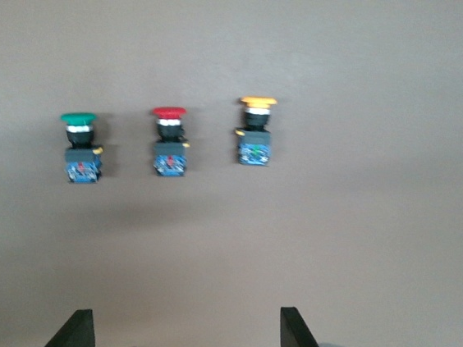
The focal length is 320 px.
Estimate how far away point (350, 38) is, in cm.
36.5
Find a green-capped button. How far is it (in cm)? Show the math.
Position in the image: (75, 118)
Edges: (61, 119), (93, 119)
Size in pixels = 93 − 61 = 32 px
Physical size ≈ 3.4 cm
Distance = focal length × physical size ÷ size in pixels = 320 × 3.4 ÷ 32 = 34.0 cm
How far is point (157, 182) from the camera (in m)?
0.399
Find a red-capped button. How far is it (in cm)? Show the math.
Position in the image: (165, 112)
Edges: (153, 113), (184, 113)
Size in pixels = 184 − 153 = 31 px
Physical size ≈ 3.3 cm
Distance = focal length × physical size ÷ size in pixels = 320 × 3.3 ÷ 31 = 34.1 cm
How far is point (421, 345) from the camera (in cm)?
50.2
